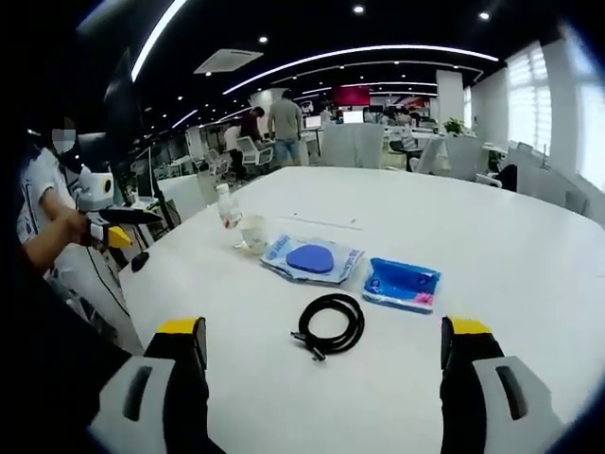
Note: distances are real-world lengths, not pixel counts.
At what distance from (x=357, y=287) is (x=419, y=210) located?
1.266ft

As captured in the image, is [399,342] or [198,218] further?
[198,218]

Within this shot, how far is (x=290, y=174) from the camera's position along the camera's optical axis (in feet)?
3.72

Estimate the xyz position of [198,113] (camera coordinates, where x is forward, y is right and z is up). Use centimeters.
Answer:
(455.0, -373.8, 363.3)

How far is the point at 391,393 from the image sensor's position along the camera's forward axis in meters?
0.19

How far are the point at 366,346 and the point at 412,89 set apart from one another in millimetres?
6414

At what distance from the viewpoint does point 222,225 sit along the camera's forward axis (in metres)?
0.68

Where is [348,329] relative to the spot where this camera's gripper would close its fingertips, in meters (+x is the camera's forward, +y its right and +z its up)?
(0.164, 0.037, -0.105)

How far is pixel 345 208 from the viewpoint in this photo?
0.67m

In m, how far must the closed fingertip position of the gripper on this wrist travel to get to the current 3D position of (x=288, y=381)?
0.20

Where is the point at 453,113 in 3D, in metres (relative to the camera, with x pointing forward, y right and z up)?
(3.547, 3.417, 2.976)

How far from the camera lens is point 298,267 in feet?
1.41

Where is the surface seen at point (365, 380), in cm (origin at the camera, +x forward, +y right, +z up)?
(21.7, 6.6, -21.2)

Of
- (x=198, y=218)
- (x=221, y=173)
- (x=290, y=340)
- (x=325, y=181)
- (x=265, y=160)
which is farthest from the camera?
(x=221, y=173)

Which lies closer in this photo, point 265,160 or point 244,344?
point 244,344

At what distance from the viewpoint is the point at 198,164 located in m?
4.91

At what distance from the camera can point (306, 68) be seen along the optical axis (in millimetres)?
3991

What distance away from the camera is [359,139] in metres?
1.15

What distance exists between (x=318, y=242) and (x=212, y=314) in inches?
11.85

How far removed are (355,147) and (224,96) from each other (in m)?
5.92

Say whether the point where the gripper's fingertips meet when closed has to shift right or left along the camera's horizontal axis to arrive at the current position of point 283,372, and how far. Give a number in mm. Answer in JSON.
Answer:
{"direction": "left", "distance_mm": 65}

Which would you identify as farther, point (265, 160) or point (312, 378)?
point (265, 160)

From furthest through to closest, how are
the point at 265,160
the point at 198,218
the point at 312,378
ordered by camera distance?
the point at 265,160
the point at 198,218
the point at 312,378

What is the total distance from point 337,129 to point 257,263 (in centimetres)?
108.4

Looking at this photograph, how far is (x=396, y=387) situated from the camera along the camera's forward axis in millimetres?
197

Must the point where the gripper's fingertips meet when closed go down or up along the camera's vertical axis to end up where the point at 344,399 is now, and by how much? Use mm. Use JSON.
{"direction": "down", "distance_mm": 173}

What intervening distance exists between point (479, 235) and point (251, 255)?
0.65m
